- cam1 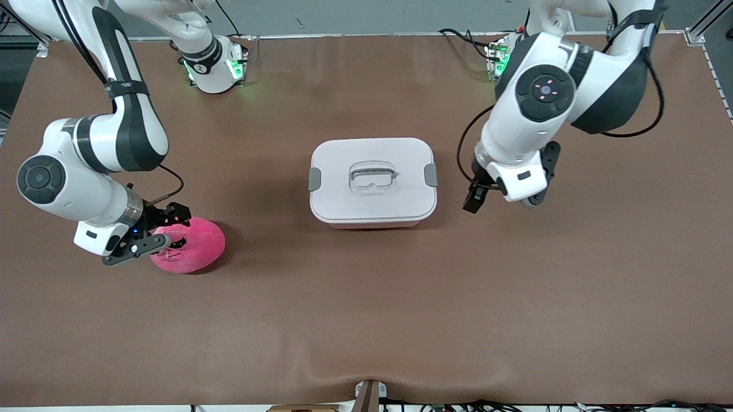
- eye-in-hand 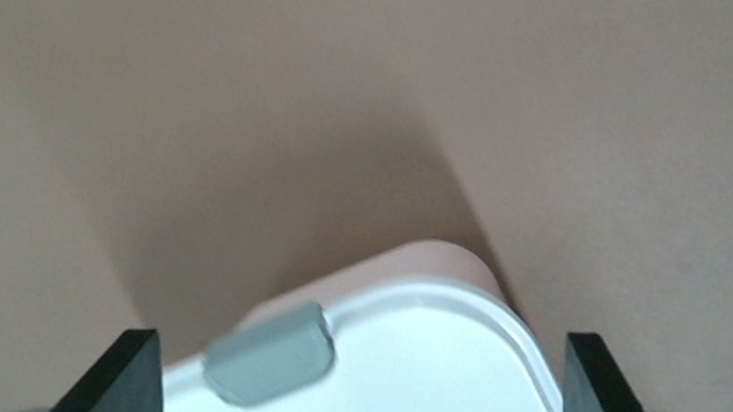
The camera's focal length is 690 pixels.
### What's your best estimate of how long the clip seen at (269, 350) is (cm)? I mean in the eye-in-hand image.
6.7 cm

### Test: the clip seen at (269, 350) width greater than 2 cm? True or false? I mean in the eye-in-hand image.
True

